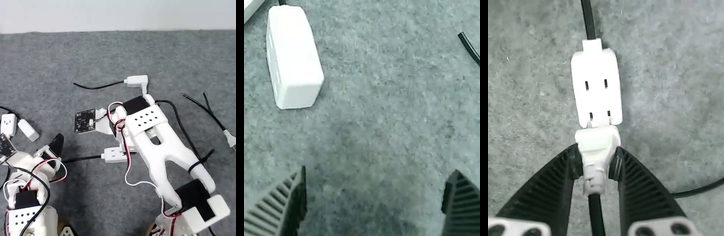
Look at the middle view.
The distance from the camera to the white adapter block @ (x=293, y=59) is 143 millimetres.
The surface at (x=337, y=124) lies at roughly 178 millimetres from the camera.
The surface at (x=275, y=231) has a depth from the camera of 84 millimetres.
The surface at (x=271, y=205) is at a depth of 94 millimetres.
